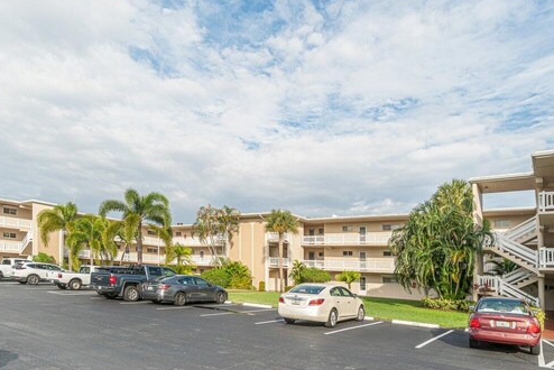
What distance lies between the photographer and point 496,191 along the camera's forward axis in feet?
94.0

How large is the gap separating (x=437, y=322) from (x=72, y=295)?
738 inches

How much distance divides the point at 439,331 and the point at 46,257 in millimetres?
36827

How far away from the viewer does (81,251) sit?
1736 inches

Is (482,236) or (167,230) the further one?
(167,230)

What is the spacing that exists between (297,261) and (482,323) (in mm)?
31856

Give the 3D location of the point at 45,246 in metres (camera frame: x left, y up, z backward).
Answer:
(21.30, -5.65, -40.75)

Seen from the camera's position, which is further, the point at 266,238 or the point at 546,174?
the point at 266,238

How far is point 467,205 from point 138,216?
24.4 meters

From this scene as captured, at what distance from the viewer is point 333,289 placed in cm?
1541

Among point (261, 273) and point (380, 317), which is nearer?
point (380, 317)

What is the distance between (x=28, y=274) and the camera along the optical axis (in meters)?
31.3

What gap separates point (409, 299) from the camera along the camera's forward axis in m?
36.9

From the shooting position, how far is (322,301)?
1445 centimetres

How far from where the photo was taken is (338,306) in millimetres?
15181

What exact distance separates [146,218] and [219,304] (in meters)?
15.6

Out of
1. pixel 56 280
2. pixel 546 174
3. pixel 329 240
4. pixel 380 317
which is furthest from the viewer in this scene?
pixel 329 240

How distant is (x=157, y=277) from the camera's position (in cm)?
2273

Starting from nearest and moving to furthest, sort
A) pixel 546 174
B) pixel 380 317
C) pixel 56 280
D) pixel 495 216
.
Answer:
1. pixel 380 317
2. pixel 546 174
3. pixel 56 280
4. pixel 495 216

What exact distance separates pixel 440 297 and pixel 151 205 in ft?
73.5

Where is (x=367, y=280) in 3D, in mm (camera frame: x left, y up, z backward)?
(-8660, -9212, -41410)

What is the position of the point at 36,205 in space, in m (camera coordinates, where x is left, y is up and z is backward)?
(24.31, -2.13, -44.87)

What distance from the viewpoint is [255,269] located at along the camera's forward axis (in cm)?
4423
